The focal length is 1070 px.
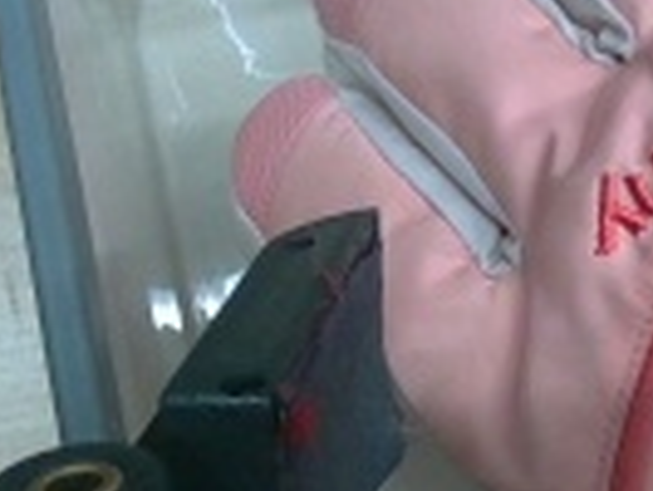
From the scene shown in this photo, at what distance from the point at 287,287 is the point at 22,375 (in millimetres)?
131

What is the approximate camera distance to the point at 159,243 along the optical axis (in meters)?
0.21

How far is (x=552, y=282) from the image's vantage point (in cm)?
11.9

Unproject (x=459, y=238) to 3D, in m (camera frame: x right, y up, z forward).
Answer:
(0.016, 0.001, 0.128)

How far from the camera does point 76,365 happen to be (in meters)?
0.12

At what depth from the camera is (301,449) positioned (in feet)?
0.25

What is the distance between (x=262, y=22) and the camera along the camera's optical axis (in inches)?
9.14

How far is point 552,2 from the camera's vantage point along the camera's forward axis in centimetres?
13.7

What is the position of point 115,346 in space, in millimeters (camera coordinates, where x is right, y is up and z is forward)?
(-23, -12, 129)

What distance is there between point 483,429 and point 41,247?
0.175 ft

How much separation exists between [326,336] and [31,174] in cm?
5.6

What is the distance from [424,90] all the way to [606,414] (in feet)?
0.15

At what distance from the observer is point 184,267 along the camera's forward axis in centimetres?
21.1

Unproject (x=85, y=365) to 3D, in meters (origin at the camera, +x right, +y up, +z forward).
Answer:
(-0.025, -0.013, 0.121)

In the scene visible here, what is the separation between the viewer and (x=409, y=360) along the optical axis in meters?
0.13

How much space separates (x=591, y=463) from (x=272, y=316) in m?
0.05

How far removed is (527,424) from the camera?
0.396ft
